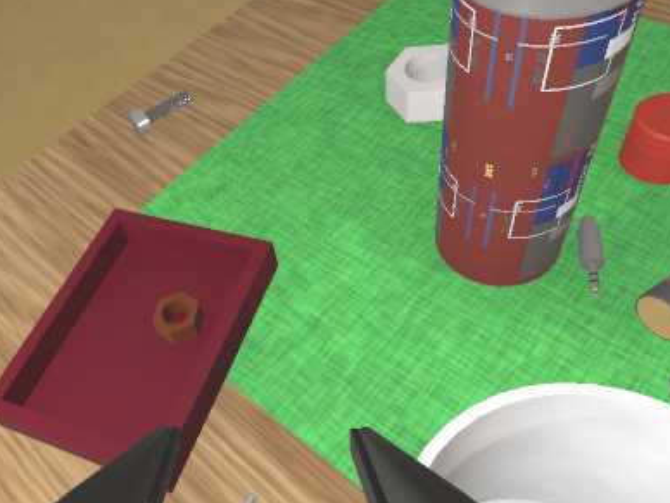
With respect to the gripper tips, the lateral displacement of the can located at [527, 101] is 3.1 inches to the right.
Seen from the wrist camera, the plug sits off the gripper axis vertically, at 1.1 inches up.
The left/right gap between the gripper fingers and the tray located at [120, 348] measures 2.5 inches to the left.
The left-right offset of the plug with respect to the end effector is 5.4 inches to the right.
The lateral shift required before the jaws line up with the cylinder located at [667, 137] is 6.8 inches to the right.
